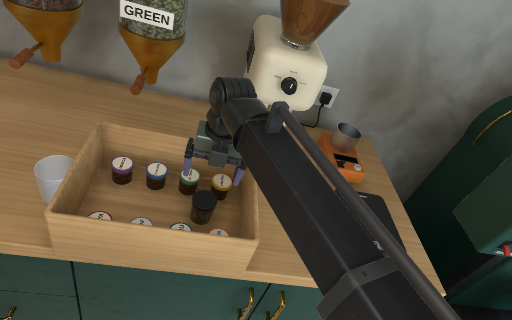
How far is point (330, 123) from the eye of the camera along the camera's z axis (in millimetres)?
1252

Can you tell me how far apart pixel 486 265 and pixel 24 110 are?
4.588 feet

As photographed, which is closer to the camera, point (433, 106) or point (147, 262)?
point (147, 262)

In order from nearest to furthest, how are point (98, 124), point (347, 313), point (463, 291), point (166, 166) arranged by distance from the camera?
1. point (347, 313)
2. point (98, 124)
3. point (166, 166)
4. point (463, 291)

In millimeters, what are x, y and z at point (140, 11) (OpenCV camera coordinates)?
(-245, -315, 679)

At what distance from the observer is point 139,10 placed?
0.677 metres

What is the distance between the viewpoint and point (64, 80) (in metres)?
1.026

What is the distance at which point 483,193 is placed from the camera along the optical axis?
827 millimetres

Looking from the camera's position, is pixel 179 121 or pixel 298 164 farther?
pixel 179 121

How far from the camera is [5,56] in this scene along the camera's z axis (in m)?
1.032

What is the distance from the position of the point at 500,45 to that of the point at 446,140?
0.401m

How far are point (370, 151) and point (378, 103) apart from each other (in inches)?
7.18

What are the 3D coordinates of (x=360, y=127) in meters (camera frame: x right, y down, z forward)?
(0.415, -0.129, 1.270)

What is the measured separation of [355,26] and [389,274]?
2.926 ft

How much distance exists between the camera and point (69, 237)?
57.7cm

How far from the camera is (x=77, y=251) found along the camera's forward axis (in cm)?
60.7

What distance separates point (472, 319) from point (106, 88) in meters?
1.513

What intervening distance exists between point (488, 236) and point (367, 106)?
590 millimetres

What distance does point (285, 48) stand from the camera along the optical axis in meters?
0.741

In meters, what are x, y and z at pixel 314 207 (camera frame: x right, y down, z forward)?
(0.067, 0.055, 0.368)

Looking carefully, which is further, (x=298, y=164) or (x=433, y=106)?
(x=433, y=106)

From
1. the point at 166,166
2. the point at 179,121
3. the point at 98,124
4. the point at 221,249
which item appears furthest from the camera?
the point at 179,121

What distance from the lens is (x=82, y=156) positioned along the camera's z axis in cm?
65.3
